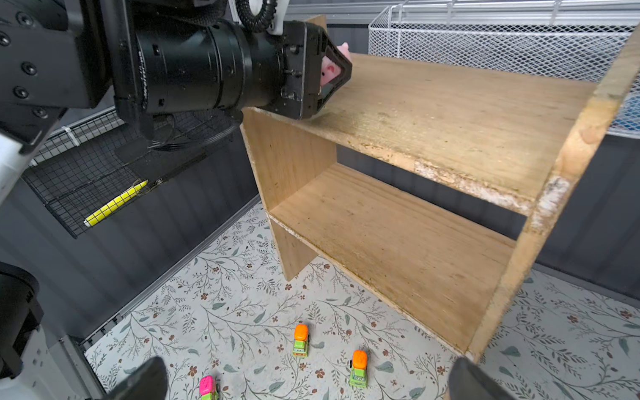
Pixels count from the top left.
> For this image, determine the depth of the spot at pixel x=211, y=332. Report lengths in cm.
Around 60.4 cm.
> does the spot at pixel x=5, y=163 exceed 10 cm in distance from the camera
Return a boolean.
True
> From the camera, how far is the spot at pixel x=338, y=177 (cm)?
The spot at pixel x=338, y=177 sits about 59.7 cm away.
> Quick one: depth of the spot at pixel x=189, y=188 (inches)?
It's 31.2 in away.
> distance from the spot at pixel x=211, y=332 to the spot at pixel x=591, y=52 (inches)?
Looks like 29.3 in.
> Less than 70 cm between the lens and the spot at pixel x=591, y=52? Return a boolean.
True
